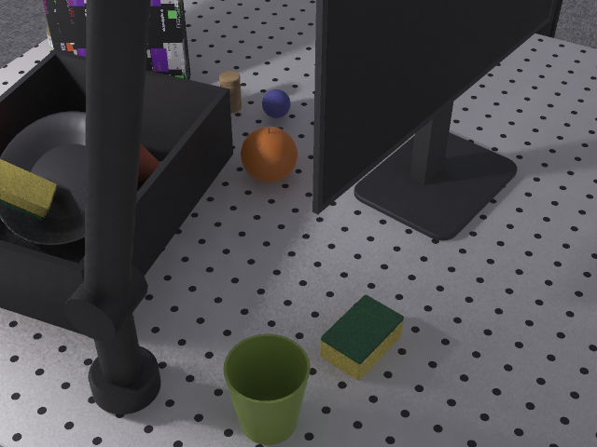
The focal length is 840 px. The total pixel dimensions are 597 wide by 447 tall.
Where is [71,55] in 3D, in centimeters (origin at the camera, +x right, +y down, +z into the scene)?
(-35.0, -26.0, 129.0)

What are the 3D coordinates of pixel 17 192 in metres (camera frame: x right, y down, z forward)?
(-0.362, -0.040, 1.076)

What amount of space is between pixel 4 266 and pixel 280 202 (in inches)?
15.75

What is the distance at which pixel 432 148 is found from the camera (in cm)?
119.8

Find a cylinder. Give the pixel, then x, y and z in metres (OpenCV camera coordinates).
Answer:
[234, 87], at (-0.103, -0.221, 1.350)

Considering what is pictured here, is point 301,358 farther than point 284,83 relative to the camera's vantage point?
No

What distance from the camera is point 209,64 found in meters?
1.494

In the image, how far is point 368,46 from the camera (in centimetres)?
90.5

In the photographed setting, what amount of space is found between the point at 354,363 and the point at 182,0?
2.315ft

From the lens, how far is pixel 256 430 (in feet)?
2.937

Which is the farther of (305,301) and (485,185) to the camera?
(485,185)

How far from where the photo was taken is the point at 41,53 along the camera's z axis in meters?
1.521

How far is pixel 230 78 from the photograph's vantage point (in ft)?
4.420

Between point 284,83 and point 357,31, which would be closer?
point 357,31

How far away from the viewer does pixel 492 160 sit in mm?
1276

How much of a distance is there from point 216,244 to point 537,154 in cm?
52.7

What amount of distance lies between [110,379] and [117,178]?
30.8 cm

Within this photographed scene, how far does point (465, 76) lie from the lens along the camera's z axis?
1.154 meters

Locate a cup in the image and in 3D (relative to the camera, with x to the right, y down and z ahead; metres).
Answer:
(267,380), at (-0.035, 0.178, 0.946)
